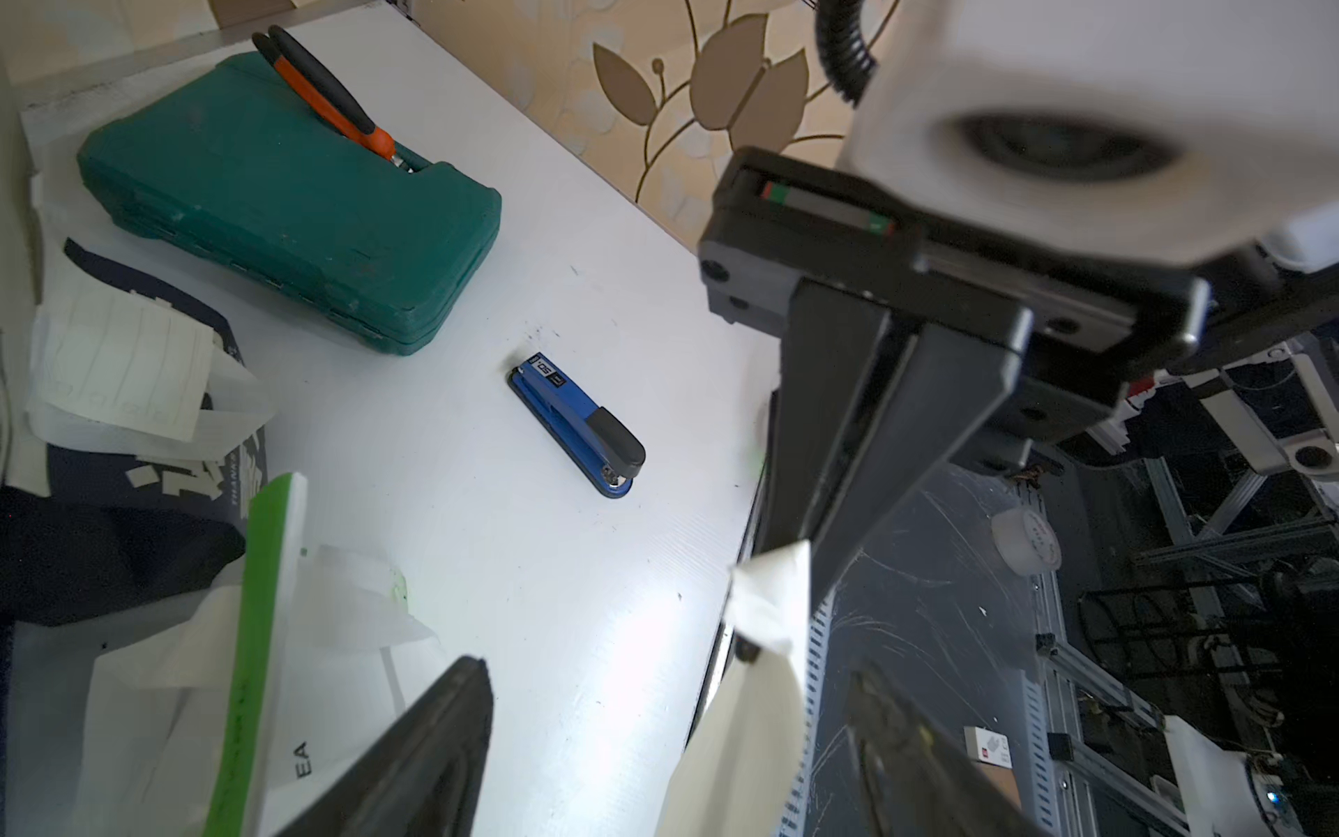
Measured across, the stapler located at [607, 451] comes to 5.2 centimeters.
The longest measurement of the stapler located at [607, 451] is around 14.6 centimeters.
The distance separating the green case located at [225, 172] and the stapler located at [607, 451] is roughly 35.8 centimeters.
